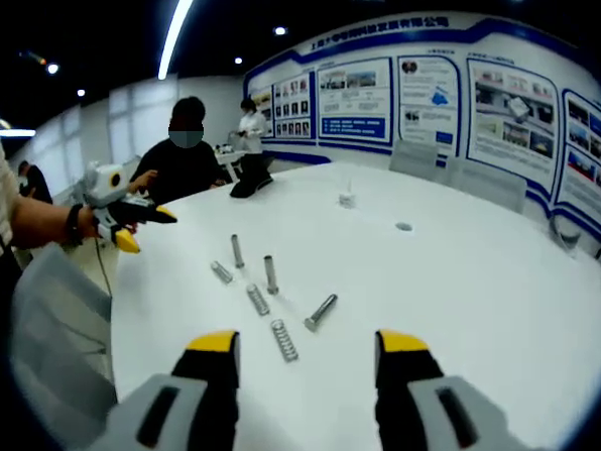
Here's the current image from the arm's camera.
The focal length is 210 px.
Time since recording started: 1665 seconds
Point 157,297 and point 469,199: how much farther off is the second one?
around 38.0 cm
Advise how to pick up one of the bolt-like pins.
Grip it gently across its shaft
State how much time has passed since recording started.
1665 seconds
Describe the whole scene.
A large white table holds a few small metal springs and bolt-like pins, with a pair of yellow-tipped gripper fingers in the foreground. A person in dark clothing sits at the far side, and someone's arm with another yellow-tipped gripper device is at the left. Behind them, a wall is covered with blue and white display panels.
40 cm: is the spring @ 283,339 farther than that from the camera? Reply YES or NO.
NO
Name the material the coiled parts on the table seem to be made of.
Shiny metal, probably steel
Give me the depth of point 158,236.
around 45.5 cm
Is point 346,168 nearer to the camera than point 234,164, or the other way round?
point 346,168
